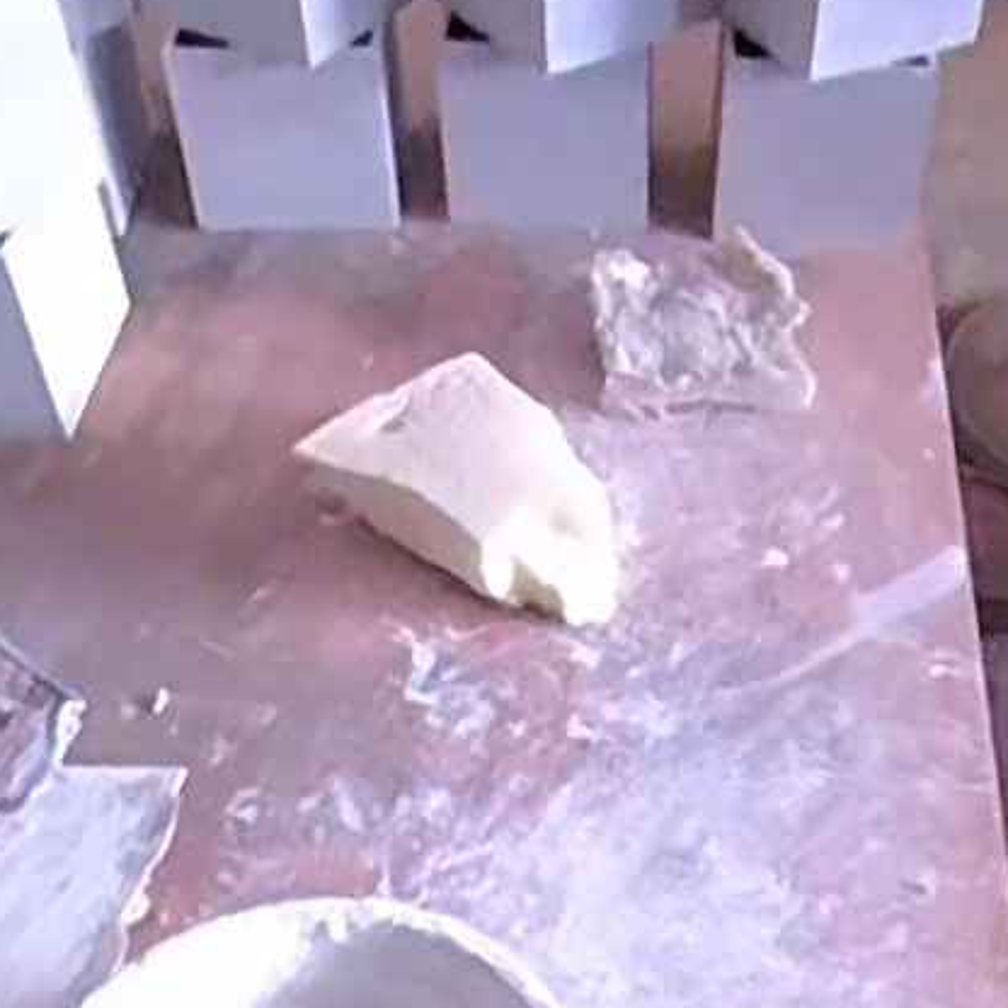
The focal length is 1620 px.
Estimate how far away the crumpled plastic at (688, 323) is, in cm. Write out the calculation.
Opposite edges: (593, 317), (807, 317)
True size ~ 10.7 cm
Apparent size = 807 - 593 = 214 px
Distance = focal length * true size / apparent size = 1620 * 10.7 / 214 = 81.0 cm
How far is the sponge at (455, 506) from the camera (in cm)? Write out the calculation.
Opposite edges: (318, 426), (610, 619)
True size ~ 15.3 cm
Apparent size = sqrt((610 - 318)**2 + (619 - 426)**2) = 350 px
Distance = focal length * true size / apparent size = 1620 * 15.3 / 350 = 70.8 cm
